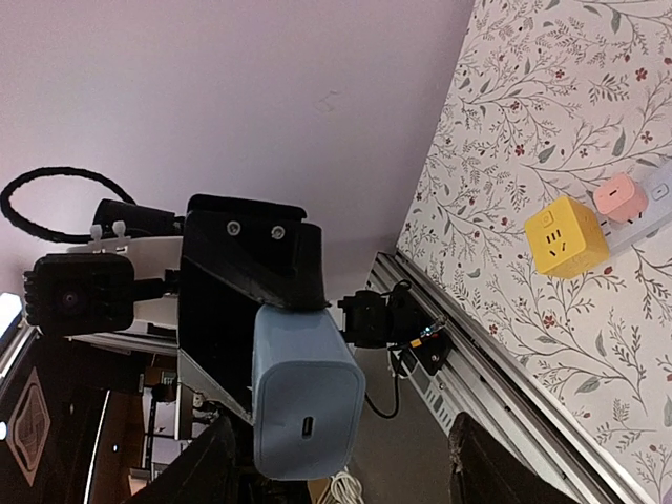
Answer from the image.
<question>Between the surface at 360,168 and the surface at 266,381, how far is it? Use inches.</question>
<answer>Just about 25.7in.</answer>
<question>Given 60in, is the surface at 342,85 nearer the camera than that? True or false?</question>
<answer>true</answer>
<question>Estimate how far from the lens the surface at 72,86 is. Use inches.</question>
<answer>Somewhere near 18.9in.</answer>
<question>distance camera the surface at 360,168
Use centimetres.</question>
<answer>About 70.2cm from the camera.</answer>
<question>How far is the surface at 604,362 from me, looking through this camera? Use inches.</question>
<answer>Roughly 11.3in.</answer>
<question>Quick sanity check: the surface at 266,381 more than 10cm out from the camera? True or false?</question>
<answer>false</answer>
